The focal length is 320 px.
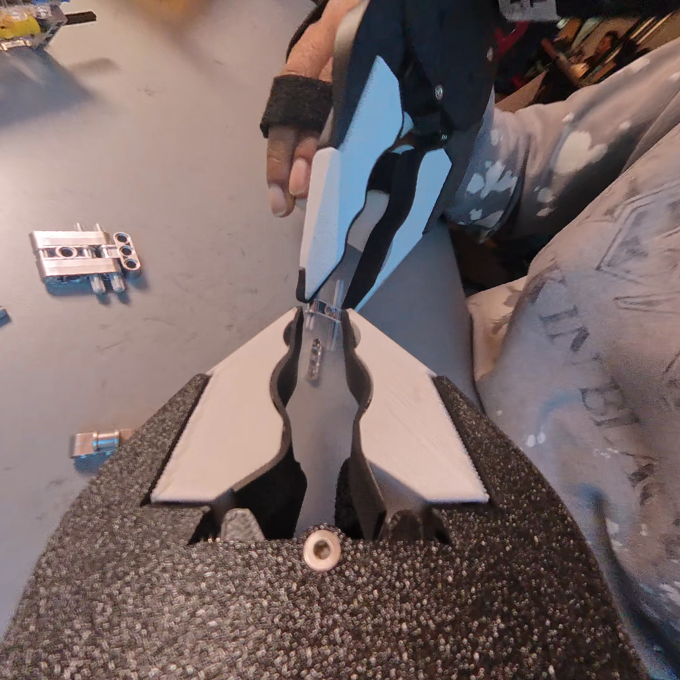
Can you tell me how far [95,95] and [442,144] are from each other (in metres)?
0.217

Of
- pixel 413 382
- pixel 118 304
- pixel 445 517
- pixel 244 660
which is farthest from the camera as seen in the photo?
pixel 118 304

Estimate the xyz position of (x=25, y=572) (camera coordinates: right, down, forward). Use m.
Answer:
(-0.104, 0.077, 0.100)

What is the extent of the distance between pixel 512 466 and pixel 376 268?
0.383 feet

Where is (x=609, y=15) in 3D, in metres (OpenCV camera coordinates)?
(0.101, -0.122, 0.127)

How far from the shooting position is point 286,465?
2.80 inches

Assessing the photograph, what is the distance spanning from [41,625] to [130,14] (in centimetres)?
38.4

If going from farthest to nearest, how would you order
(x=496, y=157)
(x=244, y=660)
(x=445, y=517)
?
(x=496, y=157), (x=445, y=517), (x=244, y=660)

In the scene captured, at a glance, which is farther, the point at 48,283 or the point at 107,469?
the point at 48,283

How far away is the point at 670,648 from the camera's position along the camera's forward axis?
0.210 metres

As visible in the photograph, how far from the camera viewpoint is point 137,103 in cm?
21.6

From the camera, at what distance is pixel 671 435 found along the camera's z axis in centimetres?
19.6

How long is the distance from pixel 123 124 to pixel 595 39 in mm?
5116

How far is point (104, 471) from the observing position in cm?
6.7

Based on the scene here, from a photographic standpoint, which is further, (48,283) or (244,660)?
(48,283)

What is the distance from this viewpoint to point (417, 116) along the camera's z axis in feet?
0.549

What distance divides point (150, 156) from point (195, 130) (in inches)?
2.04

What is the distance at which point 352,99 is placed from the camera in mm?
130

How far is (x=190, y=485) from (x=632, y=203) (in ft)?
1.078

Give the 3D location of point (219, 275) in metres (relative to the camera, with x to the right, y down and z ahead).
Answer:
(-0.073, -0.039, 0.192)

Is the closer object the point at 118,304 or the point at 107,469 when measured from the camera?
the point at 107,469

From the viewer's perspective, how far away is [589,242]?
0.260 metres

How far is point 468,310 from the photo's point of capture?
344mm
